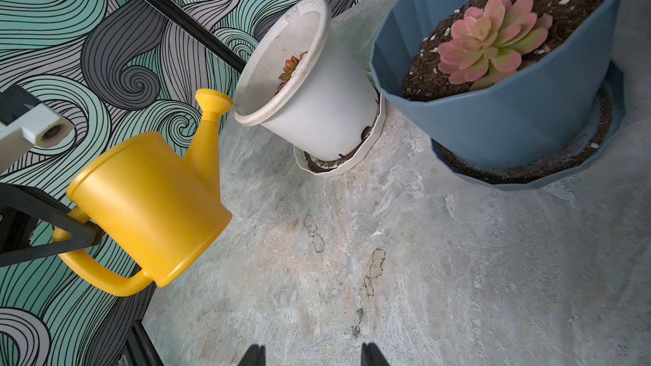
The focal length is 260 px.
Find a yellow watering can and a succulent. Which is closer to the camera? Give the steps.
Yellow watering can: at (148, 194), depth ≈ 23.5 cm
Succulent: at (497, 33), depth ≈ 16.3 cm
Comparison: 16.3 < 23.5
Closer to the camera: succulent
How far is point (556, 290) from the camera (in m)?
0.175
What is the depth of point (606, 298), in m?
0.160
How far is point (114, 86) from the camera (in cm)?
61.5
